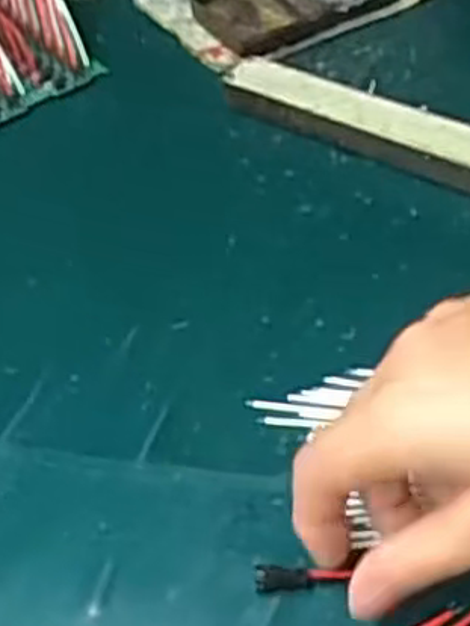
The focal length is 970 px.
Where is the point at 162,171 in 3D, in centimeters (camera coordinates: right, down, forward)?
(-3.6, -7.1, 51.6)

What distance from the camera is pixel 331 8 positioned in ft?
1.99

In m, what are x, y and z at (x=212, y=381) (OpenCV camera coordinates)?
(-0.009, 0.029, 0.407)

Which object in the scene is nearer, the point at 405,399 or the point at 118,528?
the point at 405,399

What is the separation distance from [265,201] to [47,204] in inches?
4.27

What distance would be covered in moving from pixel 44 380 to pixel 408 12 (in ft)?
1.10

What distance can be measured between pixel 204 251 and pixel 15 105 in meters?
0.17

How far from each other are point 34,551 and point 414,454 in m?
0.16

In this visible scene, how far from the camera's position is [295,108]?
1.720 ft

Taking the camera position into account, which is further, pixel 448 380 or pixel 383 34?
pixel 383 34

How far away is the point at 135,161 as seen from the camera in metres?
0.52

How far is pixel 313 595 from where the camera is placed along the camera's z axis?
32.8 centimetres

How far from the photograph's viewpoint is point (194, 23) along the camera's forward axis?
616 mm

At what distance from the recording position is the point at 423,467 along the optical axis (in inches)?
10.72

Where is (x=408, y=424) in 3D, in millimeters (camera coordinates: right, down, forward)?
(49, 32, 273)

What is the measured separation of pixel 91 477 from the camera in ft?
1.24

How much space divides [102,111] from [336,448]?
1.089ft

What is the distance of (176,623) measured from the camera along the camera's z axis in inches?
12.74

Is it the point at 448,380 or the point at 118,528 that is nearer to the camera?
the point at 448,380

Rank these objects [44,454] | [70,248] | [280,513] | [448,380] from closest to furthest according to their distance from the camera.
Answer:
1. [448,380]
2. [280,513]
3. [44,454]
4. [70,248]

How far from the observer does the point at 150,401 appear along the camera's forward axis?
0.40 metres

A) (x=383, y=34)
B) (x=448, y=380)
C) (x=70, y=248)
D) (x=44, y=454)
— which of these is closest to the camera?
(x=448, y=380)

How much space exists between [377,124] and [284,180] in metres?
0.05
